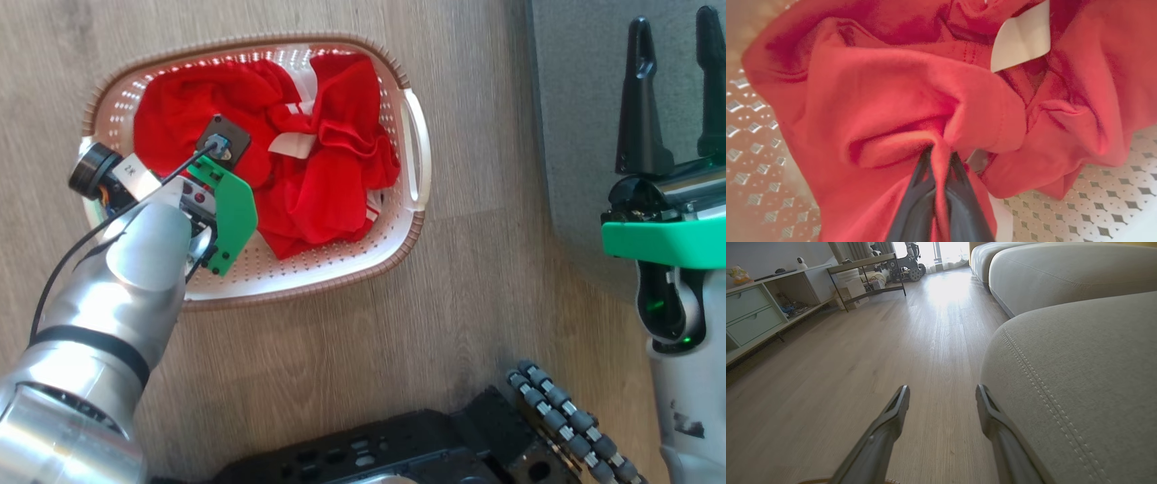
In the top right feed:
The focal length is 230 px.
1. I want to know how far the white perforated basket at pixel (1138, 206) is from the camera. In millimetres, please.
134 mm
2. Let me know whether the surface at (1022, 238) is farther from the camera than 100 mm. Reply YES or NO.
YES
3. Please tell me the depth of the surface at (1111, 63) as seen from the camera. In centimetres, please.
11.1 cm
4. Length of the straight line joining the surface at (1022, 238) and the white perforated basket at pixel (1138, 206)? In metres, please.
0.082 m
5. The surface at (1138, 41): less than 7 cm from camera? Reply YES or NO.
NO
